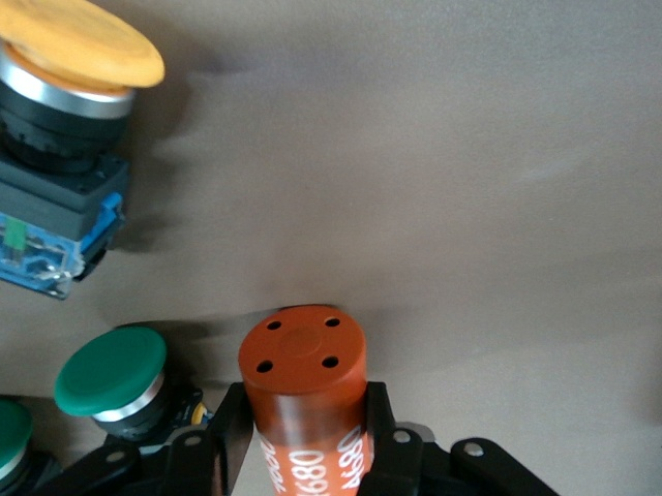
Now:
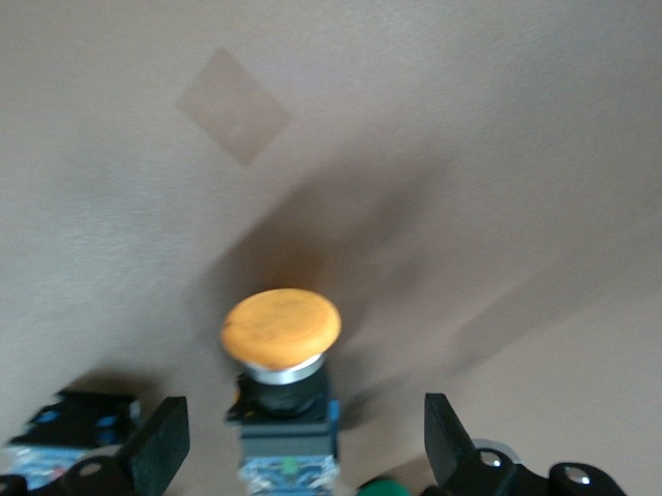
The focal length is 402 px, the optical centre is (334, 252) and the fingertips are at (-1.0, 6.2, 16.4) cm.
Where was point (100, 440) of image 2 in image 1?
out of view
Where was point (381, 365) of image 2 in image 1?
[198, 190]
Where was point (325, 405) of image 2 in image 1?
[98, 183]
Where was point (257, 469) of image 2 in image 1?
out of view
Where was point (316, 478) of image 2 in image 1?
[49, 270]
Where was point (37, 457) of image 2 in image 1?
out of view
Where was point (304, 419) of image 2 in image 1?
[59, 180]
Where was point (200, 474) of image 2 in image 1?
out of view
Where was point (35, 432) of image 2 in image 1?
out of view
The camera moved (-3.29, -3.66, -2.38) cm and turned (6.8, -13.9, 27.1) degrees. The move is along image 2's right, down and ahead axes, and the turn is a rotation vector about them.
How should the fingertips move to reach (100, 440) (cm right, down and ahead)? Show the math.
In image 1: out of view, so can't triangulate
Depth ~ 14.9 cm
Right of the camera ~ -8.8 cm
Down from the camera ~ 7.1 cm
Offset = (right, down, depth) - fingertips = (-8.8, 7.1, 14.9) - (-1.0, 6.2, 16.4) = (-7.8, 0.9, -1.5) cm
Between the fingers? no
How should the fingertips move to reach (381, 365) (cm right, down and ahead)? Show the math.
In image 1: (198, 190)
Lens distortion: small
Without the rotation = (198, 190) rotated by (-6.8, 13.9, -27.1) degrees = (296, 281)
Disparity in x = 296 - 381 = -85 px
Pixels from centre = 296 - 334 = -38 px
Depth = (focal length * move right - pixels from centre * move ahead) / disparity = (402 * (-3.29) - (-38) * (-2.38)) / (-85) = (-1322.58 - 90.44) / (-85) = -1413.02 / (-85) = 16.6 cm
Right of the camera = (x - centre x) * depth / focal length = (381 - 334) * 16.6 / 402 = 1.9 cm
Down from the camera = (y - centre y) * depth / focal length = (365 - 252) * 16.6 / 402 = 4.7 cm
Offset = (right, down, depth) - fingertips = (1.9, 4.7, 16.6) - (-1.0, 6.2, 16.4) = (2.9, -1.5, 0.2) cm
Between the fingers? maybe
